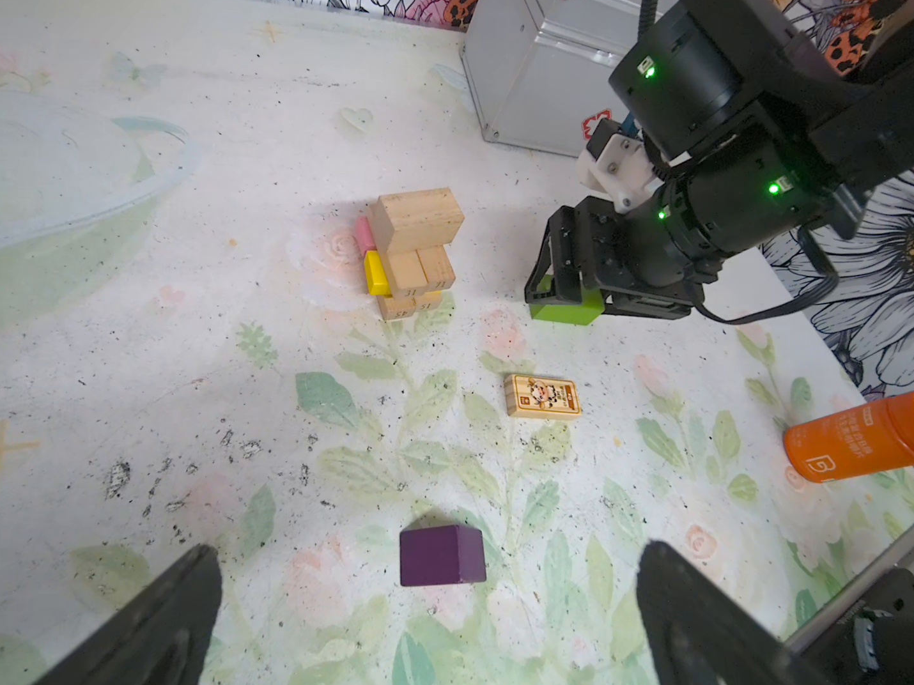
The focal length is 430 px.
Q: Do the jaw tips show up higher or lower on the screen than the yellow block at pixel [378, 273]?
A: Lower
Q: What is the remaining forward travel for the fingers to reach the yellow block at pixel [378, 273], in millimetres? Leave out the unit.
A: 250
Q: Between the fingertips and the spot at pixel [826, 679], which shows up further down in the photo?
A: The spot at pixel [826, 679]
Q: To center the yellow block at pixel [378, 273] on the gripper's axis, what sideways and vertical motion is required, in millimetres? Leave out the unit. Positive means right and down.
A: (-38, 27)
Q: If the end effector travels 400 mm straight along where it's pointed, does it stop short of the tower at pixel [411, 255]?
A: No
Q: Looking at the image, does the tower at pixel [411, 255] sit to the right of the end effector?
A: No
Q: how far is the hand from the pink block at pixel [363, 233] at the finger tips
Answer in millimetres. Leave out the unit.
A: 279
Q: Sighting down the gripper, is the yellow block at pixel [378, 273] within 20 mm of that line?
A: No
